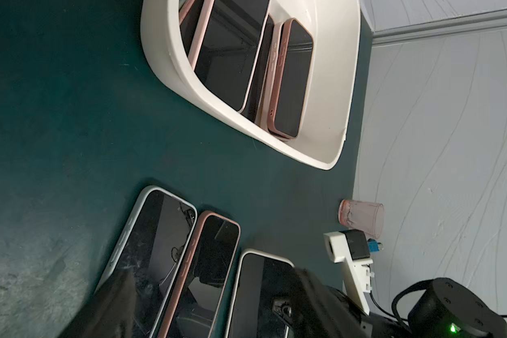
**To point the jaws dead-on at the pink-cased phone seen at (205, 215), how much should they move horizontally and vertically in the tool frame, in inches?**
0.4 in to the left, then 5.0 in down

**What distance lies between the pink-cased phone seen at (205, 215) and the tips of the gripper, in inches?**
8.3 in

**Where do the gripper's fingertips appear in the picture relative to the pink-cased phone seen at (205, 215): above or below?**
below

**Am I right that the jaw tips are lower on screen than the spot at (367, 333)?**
no

